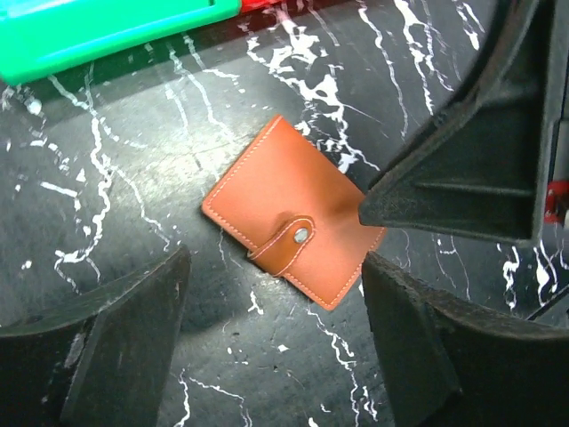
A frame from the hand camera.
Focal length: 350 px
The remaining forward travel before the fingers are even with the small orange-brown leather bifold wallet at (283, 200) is 2.3 in.
